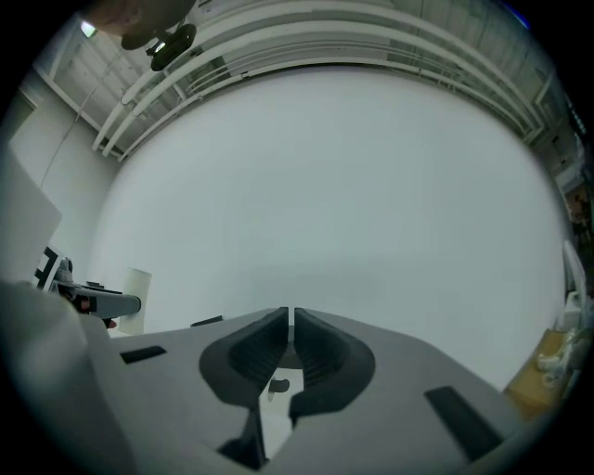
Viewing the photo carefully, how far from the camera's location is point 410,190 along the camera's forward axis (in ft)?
0.836

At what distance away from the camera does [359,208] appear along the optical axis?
25.9 cm

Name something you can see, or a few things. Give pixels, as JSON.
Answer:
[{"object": "tube", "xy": [138, 281]}]

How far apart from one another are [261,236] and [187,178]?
38.8 centimetres

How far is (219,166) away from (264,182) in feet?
0.640

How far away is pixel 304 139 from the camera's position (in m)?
0.344

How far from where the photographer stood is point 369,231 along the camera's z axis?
0.801 ft

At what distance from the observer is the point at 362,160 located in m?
0.293

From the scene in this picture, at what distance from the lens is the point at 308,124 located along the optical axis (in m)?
0.366

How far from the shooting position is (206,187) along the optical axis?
35.3 centimetres

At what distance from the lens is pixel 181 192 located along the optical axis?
379 millimetres

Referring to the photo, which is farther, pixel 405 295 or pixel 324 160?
pixel 324 160

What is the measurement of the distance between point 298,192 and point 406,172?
10.56 inches

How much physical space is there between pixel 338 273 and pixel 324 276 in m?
0.025

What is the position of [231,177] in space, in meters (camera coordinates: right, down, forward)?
(-0.176, -0.163, 0.342)

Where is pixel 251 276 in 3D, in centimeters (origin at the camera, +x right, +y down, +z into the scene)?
(-8.5, 7.3, 25.6)

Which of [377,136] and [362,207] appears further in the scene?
[377,136]

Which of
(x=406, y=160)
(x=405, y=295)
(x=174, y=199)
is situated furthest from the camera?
(x=174, y=199)
